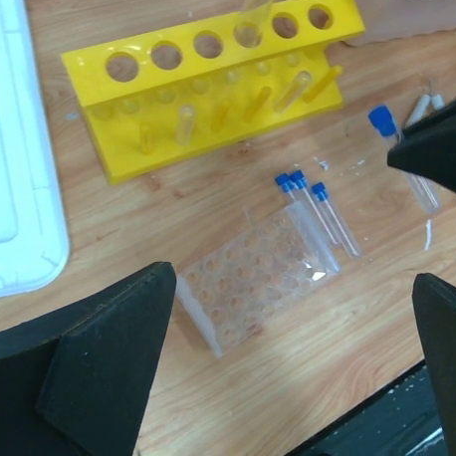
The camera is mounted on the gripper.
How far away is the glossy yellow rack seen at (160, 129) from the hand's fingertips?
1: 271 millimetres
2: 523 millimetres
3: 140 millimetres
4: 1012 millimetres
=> 1: 271 millimetres
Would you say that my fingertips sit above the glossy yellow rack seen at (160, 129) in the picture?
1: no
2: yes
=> 1: no
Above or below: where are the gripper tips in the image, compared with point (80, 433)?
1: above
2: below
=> 1: above
